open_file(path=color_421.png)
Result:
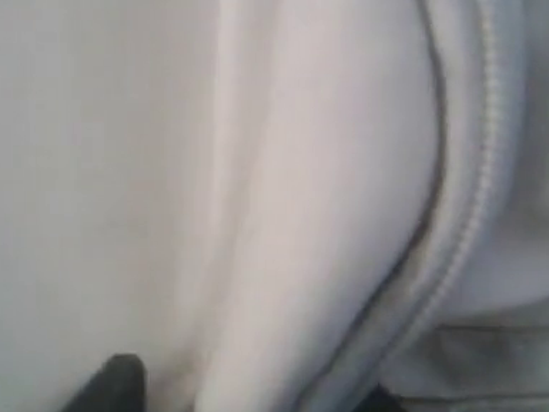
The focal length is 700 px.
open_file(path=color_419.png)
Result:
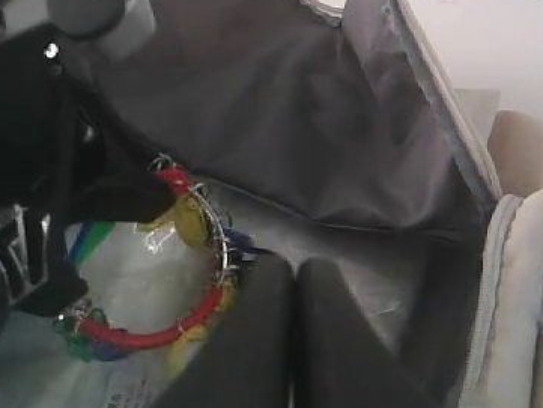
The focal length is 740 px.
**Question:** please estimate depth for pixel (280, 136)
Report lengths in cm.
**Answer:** Approximately 46.4 cm

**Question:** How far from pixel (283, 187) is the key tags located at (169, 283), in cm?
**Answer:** Approximately 8.8 cm

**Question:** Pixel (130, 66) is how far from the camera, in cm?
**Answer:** Approximately 48.4 cm

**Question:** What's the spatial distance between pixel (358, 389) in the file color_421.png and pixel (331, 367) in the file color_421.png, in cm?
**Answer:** Approximately 0.5 cm

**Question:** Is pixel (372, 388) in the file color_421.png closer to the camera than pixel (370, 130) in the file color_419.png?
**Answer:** Yes

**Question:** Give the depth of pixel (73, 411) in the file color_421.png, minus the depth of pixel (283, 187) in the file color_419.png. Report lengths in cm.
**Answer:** -33.8 cm

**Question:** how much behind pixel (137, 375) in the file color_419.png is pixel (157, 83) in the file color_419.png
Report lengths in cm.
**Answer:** Approximately 7.4 cm

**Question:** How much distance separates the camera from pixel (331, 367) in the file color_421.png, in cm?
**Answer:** Approximately 9.2 cm

